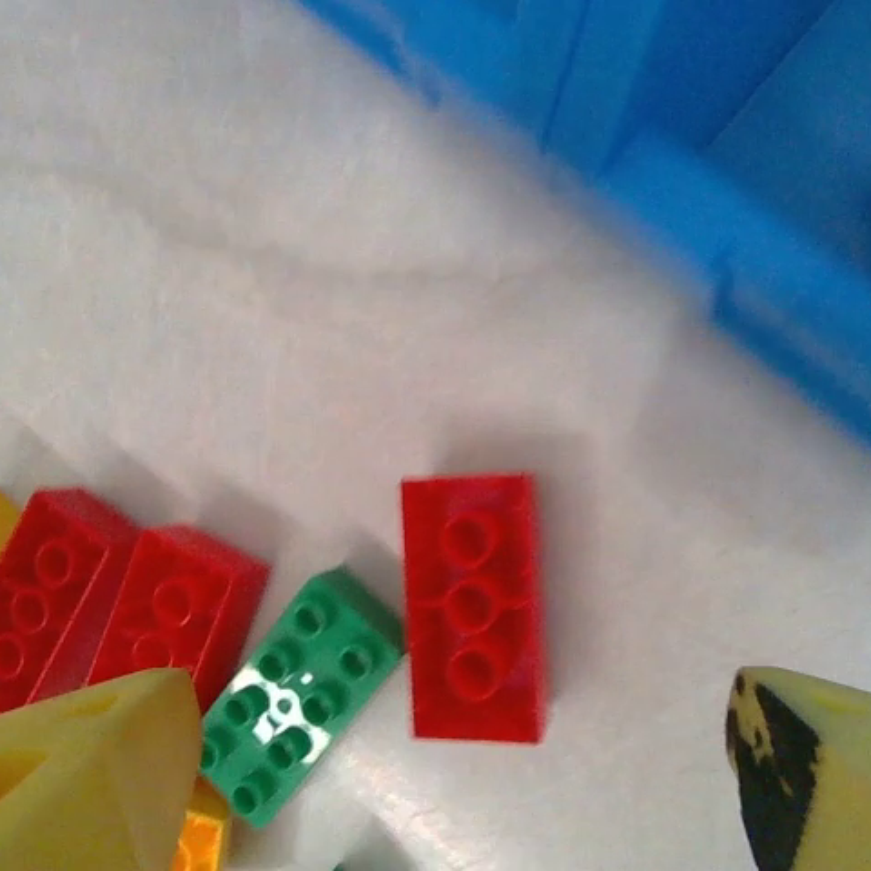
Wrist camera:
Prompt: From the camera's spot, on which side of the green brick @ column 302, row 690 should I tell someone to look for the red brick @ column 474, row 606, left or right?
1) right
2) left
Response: 1

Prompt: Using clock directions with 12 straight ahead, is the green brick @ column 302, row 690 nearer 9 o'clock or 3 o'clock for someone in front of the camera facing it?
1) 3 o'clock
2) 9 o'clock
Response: 1

